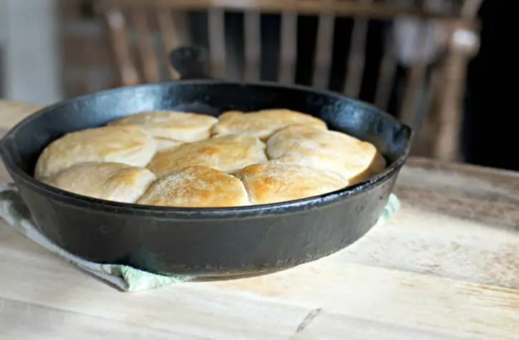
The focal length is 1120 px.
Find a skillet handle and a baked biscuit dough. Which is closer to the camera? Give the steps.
Skillet handle: at (191, 62), depth ≈ 85.8 cm
Baked biscuit dough: at (96, 148), depth ≈ 73.4 cm
Compare the depths: 73.4 < 85.8
Closer to the camera: baked biscuit dough
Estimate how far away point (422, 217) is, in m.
0.754
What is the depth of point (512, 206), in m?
0.774
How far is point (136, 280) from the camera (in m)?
0.659
